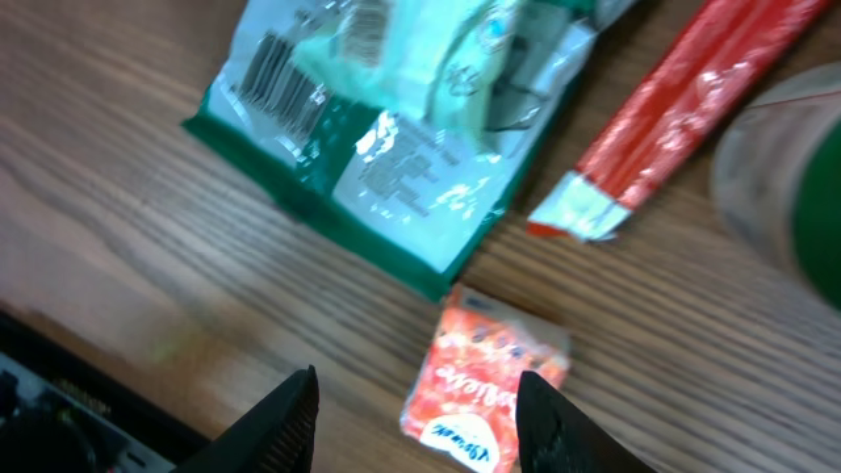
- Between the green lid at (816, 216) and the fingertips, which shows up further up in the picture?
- In the picture, the green lid at (816, 216) appears further up.
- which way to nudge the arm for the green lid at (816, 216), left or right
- I'm going with right.
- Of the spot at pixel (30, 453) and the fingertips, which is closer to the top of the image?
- The fingertips are nearer the top of the image than the spot at pixel (30, 453).
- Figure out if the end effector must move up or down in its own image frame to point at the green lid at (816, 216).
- Looks like up.
